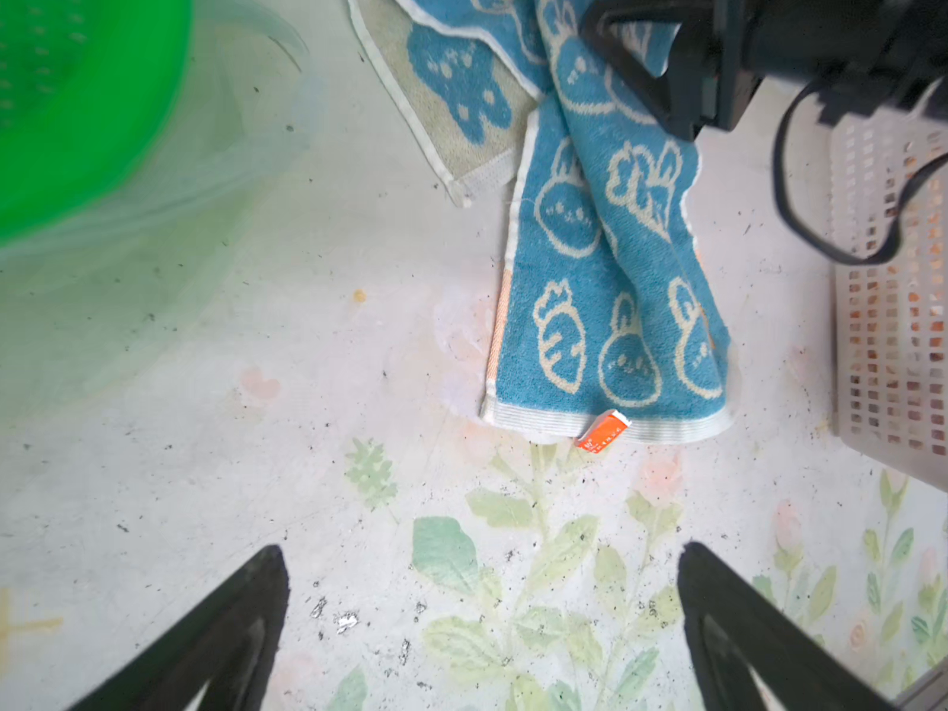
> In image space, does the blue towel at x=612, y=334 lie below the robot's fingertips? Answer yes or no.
No
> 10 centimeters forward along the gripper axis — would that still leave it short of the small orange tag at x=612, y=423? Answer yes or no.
Yes
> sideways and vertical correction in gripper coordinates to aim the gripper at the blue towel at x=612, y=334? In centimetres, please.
right: 8.5, then down: 2.4
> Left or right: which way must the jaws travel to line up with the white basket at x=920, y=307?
right
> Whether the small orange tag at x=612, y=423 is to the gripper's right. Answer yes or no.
Yes
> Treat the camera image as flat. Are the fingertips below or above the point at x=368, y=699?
Above
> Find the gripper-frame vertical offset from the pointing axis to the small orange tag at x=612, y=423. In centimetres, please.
down: 5.9
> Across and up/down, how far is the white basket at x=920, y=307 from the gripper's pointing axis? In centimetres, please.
right: 32.4, then down: 2.2
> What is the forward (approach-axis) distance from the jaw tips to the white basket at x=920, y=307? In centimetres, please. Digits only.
20.8
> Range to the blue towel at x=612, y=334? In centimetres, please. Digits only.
26.0
